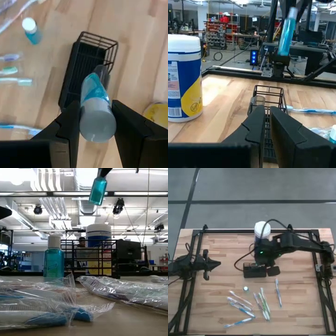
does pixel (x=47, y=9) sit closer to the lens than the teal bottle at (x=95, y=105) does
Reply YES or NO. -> NO.
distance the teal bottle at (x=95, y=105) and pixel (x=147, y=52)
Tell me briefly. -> Around 36.4 centimetres, point to point.
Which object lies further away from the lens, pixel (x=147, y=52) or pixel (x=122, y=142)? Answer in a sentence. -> Pixel (x=147, y=52), it's more distant.
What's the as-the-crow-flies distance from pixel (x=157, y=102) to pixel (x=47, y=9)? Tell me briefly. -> Around 35.7 centimetres.
